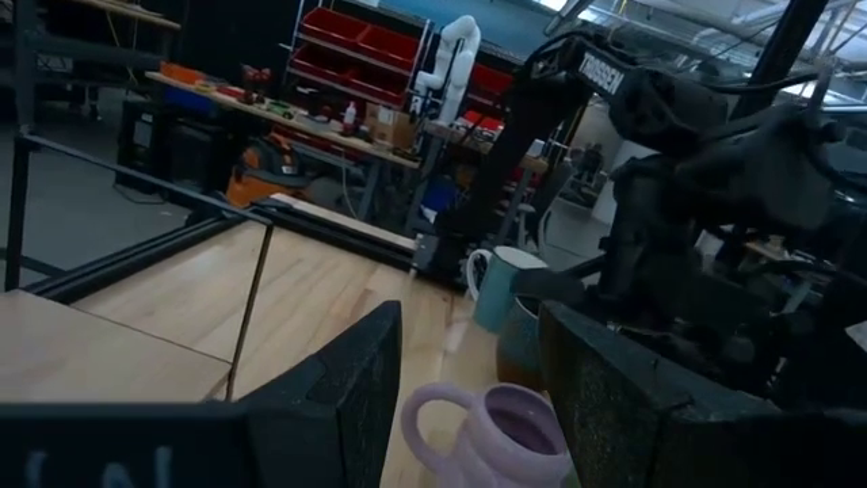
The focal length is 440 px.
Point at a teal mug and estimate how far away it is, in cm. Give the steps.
Location: (510, 259)
Opposite edges: (475, 305), (517, 248)
Span in the image = sqrt((517 - 475)**2 + (305 - 248)**2) = 71 px
True span ~ 11.2 cm
Depth = focal length * true span / span in the image = 440 * 11.2 / 71 = 69.4 cm
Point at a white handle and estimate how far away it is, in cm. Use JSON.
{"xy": [477, 252], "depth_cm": 72.9}
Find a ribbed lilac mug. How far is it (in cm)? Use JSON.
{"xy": [510, 453], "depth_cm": 30.9}
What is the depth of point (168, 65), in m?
2.86
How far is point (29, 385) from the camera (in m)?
0.29
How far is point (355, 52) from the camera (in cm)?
343.0
